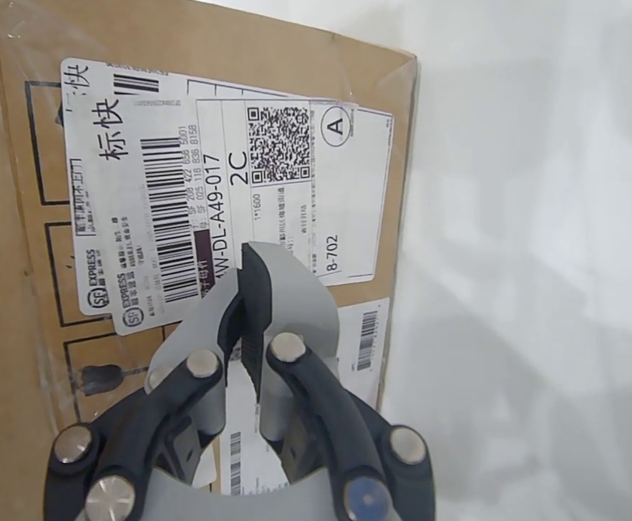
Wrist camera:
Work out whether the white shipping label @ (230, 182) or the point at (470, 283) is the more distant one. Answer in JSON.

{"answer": "point at (470, 283)"}

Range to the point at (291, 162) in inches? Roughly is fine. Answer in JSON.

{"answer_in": 5}

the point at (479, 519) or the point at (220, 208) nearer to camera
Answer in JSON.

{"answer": "point at (220, 208)"}

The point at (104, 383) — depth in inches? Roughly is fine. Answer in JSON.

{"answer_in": 4}

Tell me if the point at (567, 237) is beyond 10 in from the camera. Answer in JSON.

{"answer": false}

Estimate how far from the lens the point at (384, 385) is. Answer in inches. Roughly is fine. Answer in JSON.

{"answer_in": 8}

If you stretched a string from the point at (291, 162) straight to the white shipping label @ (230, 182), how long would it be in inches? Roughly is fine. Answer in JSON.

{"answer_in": 1}

